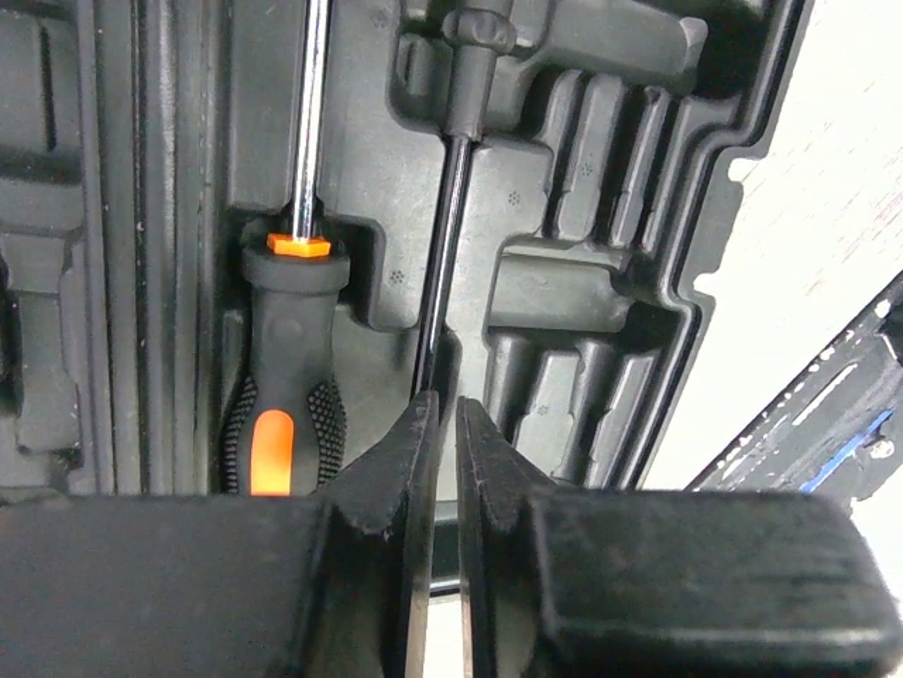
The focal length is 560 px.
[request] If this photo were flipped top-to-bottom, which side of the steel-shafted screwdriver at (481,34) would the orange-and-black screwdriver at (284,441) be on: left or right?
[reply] left
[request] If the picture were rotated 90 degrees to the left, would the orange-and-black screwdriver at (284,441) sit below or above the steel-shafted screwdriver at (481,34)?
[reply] below
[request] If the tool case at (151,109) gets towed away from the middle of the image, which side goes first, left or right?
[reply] left
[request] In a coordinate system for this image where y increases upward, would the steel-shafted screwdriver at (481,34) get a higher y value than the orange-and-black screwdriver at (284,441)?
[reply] yes
